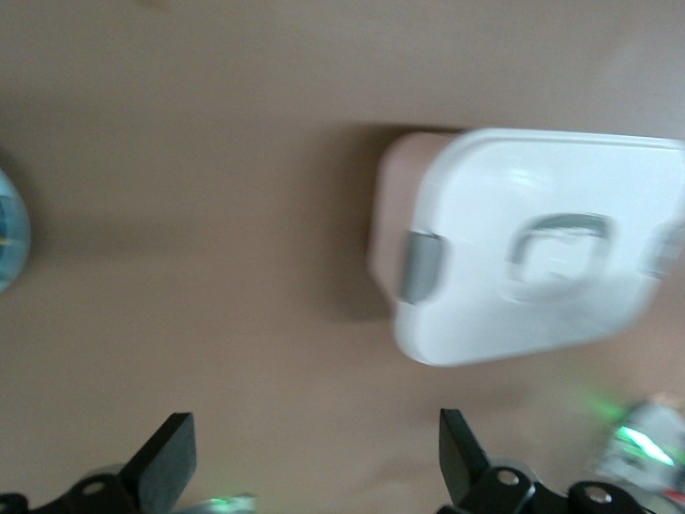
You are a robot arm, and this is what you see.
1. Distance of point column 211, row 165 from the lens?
41.1 centimeters
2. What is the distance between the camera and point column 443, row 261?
36.1 centimeters
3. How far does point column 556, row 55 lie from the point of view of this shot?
48.7 centimeters
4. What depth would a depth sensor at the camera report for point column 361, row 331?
56.6 centimeters
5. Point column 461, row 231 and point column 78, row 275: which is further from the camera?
point column 78, row 275
